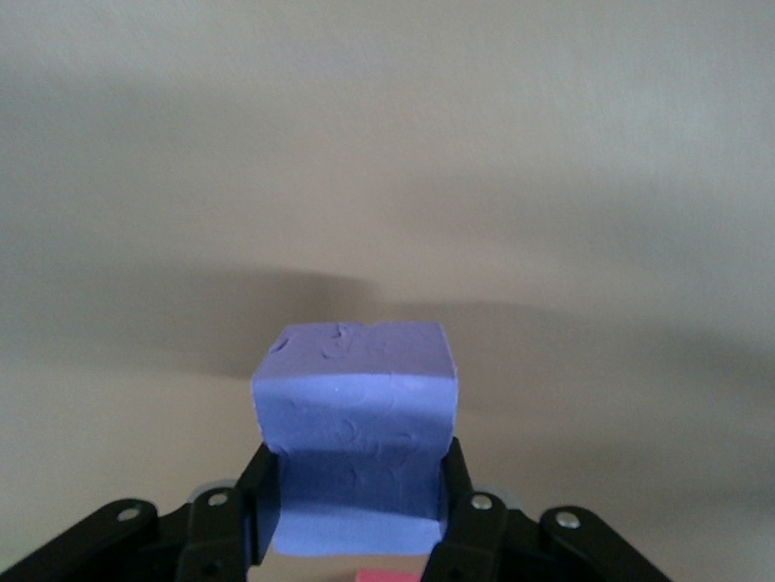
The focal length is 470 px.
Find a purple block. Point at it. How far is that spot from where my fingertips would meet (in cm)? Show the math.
Where the fingertips would meet: at (361, 473), depth ≈ 16.4 cm
Purple block: at (356, 400), depth ≈ 13.1 cm
Ahead = object depth - fingertip depth = 13.1 - 16.4 = -3.3 cm
Right of the fingertips ≈ 0.1 cm
Down from the fingertips ≈ -3.3 cm
Straight-line distance = √(ahead² + right² + down²) = √((-3.3)² + 0.1² + (-3.3)²) = 4.7 cm
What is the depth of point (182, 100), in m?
0.208
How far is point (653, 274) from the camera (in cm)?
24.4
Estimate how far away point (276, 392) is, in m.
0.132
